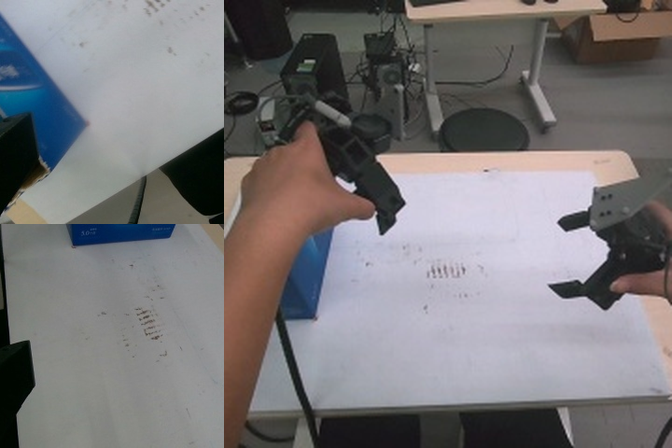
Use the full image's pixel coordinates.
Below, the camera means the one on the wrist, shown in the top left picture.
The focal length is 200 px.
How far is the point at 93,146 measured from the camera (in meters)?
0.381

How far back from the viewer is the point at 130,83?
34.4cm

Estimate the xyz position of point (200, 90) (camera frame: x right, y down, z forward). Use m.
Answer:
(0.149, -0.037, 0.335)

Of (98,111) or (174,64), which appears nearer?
(174,64)

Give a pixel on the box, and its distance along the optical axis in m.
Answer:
(24,88), 0.261 m

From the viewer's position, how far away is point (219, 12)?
0.993 ft

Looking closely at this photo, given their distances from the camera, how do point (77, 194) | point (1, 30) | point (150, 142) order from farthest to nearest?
point (77, 194)
point (150, 142)
point (1, 30)

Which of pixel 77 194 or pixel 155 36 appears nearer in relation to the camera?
pixel 155 36

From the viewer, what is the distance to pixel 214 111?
0.342 m

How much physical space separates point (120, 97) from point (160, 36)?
118 millimetres

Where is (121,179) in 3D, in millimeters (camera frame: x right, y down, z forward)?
(19, 131, 393)

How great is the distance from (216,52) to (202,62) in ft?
0.082

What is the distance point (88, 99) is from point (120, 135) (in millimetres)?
87

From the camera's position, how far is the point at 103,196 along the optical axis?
40.6cm

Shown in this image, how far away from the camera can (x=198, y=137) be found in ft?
1.169

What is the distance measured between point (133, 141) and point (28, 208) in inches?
10.79

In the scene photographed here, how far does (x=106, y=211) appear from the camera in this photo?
46.75 inches

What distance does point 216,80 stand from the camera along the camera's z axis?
329 mm
